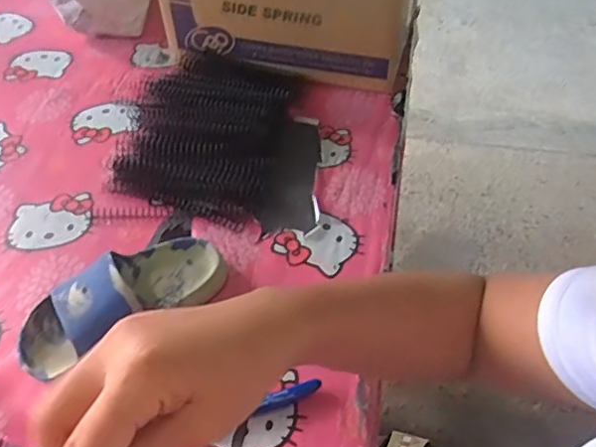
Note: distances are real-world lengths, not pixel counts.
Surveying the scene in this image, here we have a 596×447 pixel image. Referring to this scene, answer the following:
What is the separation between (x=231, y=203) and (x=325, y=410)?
0.24 m

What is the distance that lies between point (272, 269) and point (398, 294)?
0.681ft

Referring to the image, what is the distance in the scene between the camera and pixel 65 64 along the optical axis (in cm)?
78.3

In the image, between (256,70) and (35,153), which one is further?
(256,70)

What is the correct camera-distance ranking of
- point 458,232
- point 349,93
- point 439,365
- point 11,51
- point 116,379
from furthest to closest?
point 458,232
point 11,51
point 349,93
point 439,365
point 116,379

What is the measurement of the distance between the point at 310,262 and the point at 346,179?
119mm

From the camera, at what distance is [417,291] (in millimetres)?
361

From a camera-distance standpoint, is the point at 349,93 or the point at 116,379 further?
the point at 349,93

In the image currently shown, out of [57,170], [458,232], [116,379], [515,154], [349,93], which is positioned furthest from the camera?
[515,154]

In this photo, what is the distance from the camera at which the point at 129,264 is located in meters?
0.53

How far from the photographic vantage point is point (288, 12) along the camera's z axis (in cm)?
68.7

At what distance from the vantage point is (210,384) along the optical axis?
0.810 ft

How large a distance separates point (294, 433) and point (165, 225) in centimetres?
25.3

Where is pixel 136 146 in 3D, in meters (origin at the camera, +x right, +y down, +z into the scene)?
(-0.175, -0.084, 0.632)

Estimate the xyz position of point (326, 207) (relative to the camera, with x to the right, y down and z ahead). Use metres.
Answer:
(0.030, -0.017, 0.596)

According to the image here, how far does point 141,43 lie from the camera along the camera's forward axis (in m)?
0.83

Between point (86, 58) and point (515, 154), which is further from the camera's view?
point (515, 154)

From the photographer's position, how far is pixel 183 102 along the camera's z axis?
2.198 ft

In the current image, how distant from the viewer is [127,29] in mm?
807

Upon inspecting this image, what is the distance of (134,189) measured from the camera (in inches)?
24.00

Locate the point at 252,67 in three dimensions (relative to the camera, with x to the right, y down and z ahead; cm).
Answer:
(-5.8, -20.2, 73.8)

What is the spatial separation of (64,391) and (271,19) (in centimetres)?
55.8
